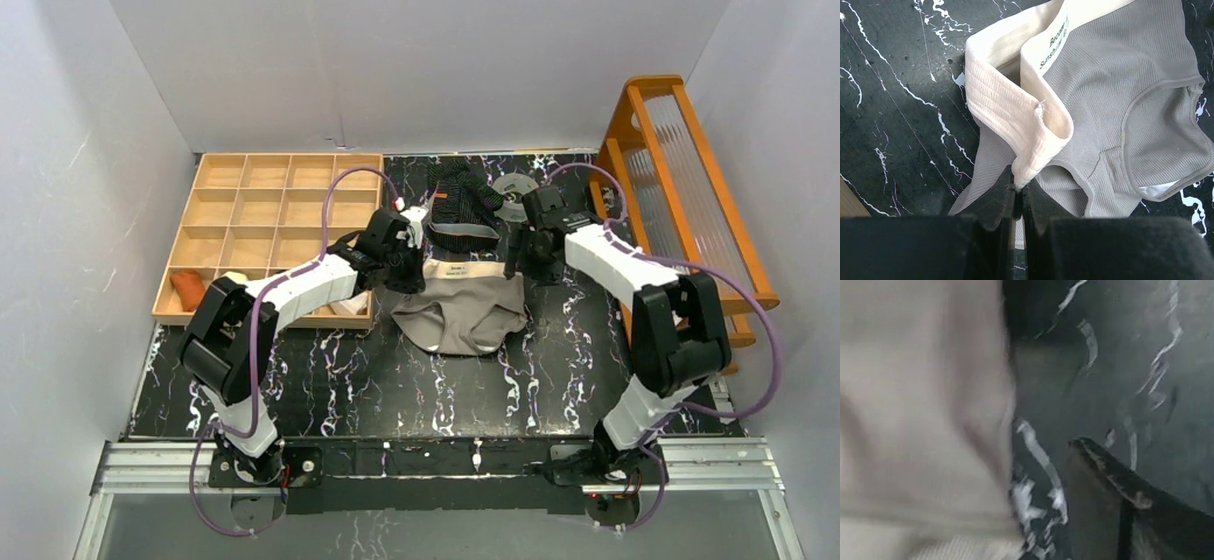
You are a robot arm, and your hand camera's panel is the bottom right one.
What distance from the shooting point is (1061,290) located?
183mm

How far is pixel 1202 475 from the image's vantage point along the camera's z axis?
0.21 m

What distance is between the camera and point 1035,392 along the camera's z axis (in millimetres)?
201

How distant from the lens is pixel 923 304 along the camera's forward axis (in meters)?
0.18

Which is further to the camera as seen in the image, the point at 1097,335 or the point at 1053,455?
the point at 1053,455

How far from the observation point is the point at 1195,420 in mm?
203

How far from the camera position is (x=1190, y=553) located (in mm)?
79

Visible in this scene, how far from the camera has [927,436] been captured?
197 mm

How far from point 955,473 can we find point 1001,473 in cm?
1.6

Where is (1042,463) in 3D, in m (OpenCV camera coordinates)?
(0.005, 0.015, 0.214)

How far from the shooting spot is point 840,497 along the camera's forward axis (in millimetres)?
208

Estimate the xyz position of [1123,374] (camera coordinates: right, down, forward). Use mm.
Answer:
(30, -15, 196)

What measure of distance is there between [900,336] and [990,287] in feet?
0.10

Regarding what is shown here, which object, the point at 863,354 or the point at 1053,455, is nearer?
the point at 863,354

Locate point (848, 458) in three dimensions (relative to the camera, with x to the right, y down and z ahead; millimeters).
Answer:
(-60, 13, 202)

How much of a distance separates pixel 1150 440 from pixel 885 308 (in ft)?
0.32

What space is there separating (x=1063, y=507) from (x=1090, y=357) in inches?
2.33

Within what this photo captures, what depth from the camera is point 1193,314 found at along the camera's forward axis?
18.5 centimetres

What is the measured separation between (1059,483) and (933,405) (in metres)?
0.06
